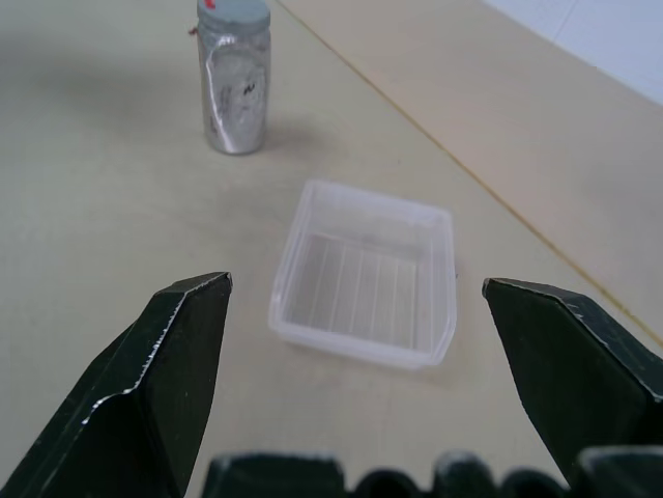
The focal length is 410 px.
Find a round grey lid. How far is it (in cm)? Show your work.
Pixel: (231, 23)
Endpoints: (199, 17), (269, 17)
Span in the image = 269 − 199 = 70 px
Actual span ≈ 4.8 cm
Depth = focal length × actual span / span in the image = 410 × 4.8 / 70 = 28.1 cm
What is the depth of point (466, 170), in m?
0.39
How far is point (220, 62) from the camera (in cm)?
29.0
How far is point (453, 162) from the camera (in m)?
0.39
